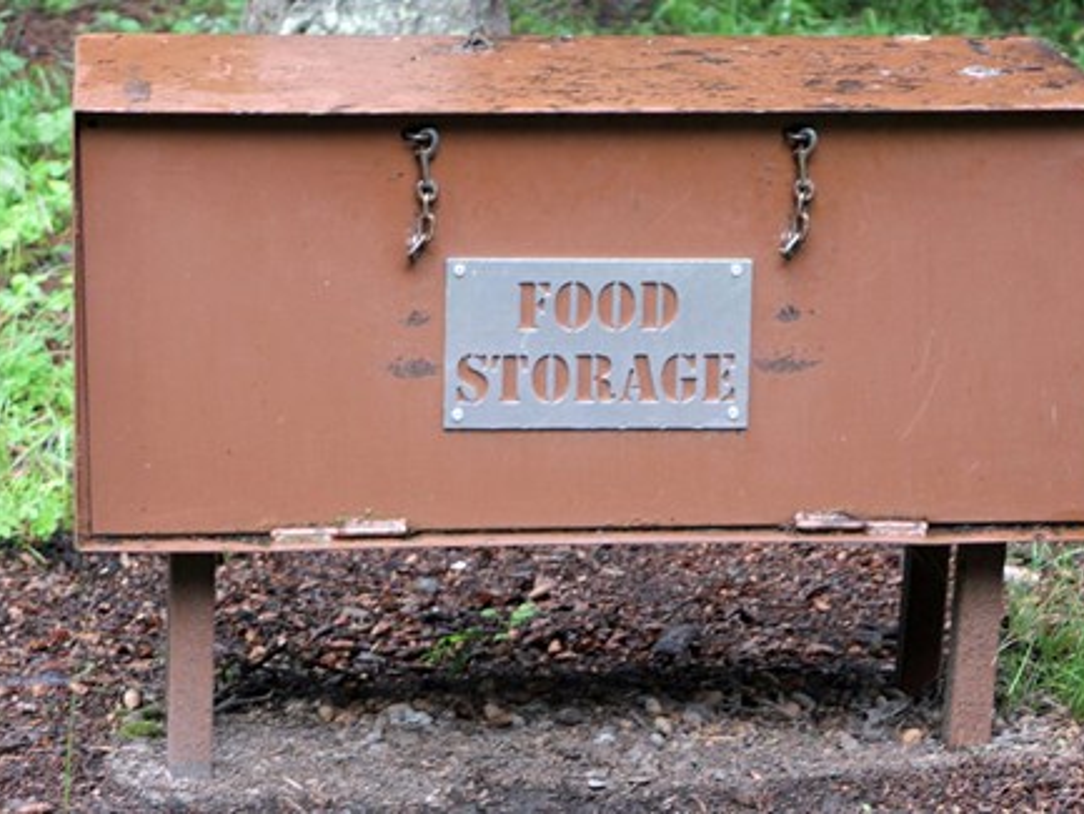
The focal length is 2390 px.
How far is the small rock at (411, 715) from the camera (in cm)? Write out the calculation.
Endpoints: (385, 710), (431, 727)
Actual span ~ 9.3 cm
Span in the image = sqrt((431 - 385)**2 + (727 - 710)**2) = 49 px
Depth = focal length * actual span / span in the image = 2390 * 9.3 / 49 = 453.6 cm
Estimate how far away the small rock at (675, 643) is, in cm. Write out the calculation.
Endpoints: (653, 653), (697, 628)
Actual span ~ 10.8 cm
Span in the image = sqrt((697 - 653)**2 + (653 - 628)**2) = 51 px
Depth = focal length * actual span / span in the image = 2390 * 10.8 / 51 = 506.1 cm
